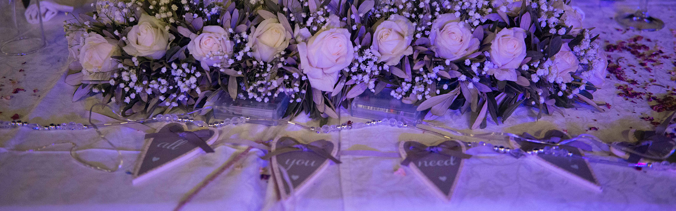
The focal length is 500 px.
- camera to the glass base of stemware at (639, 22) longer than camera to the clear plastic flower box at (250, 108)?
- Yes
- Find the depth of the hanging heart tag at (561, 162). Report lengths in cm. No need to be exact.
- 52 centimetres
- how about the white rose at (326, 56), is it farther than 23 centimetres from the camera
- Yes
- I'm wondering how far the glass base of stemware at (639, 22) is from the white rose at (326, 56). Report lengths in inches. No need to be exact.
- 26 inches
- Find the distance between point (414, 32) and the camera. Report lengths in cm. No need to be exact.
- 54 centimetres
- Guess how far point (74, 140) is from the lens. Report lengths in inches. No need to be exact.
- 22 inches
